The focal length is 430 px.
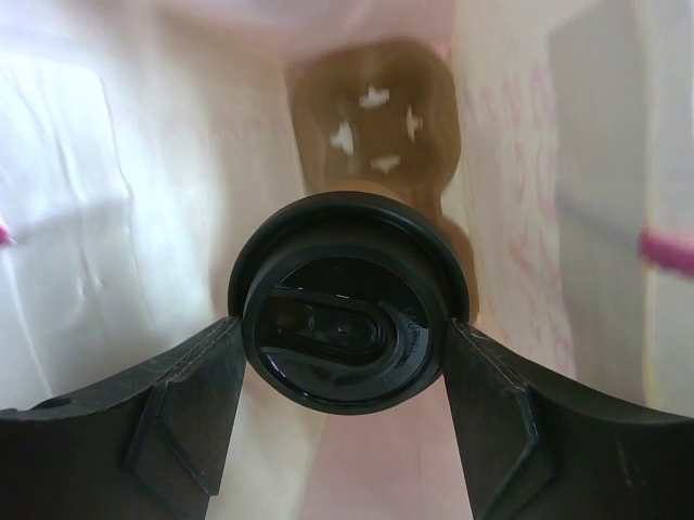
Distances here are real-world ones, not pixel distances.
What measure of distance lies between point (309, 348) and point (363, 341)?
1.8 centimetres

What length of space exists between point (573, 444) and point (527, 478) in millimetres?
21

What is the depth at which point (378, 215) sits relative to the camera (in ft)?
0.45

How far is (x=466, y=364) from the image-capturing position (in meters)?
0.12

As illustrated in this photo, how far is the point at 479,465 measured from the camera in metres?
0.11

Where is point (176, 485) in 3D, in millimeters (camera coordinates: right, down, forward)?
(-35, 48, 89)

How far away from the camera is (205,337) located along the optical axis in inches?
4.69

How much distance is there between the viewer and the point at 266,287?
0.440 ft

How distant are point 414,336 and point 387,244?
31mm

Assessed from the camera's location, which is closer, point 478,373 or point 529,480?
point 529,480

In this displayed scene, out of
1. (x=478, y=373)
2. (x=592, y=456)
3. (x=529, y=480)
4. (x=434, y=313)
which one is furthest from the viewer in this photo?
(x=434, y=313)

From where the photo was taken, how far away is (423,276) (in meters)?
0.13

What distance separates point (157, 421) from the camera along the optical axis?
0.262 ft

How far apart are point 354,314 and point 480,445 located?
52mm

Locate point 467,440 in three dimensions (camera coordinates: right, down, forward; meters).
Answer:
(0.034, 0.050, 0.117)

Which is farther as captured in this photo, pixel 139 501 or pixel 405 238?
pixel 405 238

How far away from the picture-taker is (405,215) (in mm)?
136

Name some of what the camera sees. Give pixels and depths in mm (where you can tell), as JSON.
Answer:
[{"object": "black lid", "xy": [346, 314], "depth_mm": 137}, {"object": "bag", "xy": [374, 109]}]
